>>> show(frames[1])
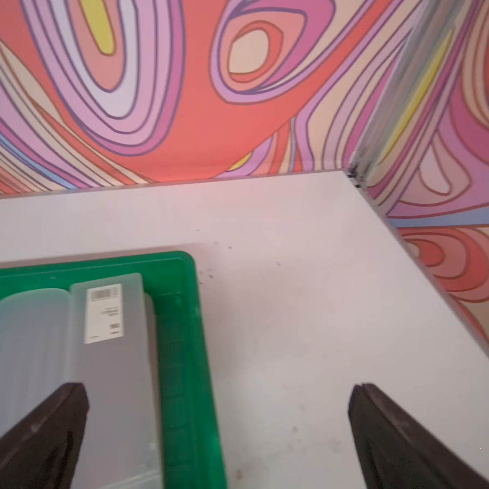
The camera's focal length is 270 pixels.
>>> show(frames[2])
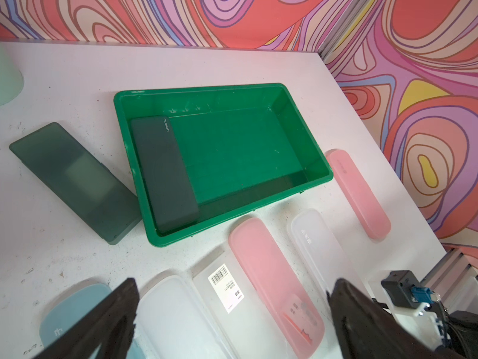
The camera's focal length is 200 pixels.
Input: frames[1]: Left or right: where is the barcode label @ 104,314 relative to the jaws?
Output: left
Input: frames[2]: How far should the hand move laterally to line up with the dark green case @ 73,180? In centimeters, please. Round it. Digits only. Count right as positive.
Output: -23
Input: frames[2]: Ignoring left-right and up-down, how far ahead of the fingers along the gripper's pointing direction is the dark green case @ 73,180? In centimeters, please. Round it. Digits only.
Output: 20
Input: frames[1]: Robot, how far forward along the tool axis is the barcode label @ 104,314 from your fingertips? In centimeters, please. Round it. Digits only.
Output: 15
